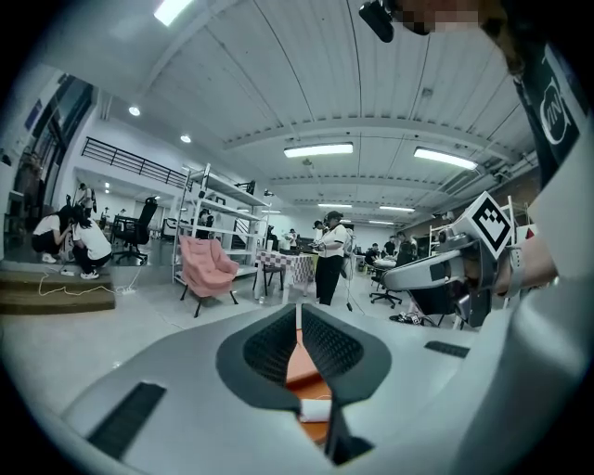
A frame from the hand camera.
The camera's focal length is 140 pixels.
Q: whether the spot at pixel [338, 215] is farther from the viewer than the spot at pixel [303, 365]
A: Yes.
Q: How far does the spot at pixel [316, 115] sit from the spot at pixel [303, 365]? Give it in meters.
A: 2.64
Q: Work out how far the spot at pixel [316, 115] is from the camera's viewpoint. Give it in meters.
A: 1.75
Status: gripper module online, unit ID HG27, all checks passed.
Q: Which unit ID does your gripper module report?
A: HG27
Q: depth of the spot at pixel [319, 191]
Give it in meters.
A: 4.83
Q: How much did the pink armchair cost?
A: I can't tell its price from the photo.
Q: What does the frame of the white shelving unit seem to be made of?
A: Painted metal
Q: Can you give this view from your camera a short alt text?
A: A fisheye view past gripper jaws into a bright, open workspace with people, chairs and shelves.
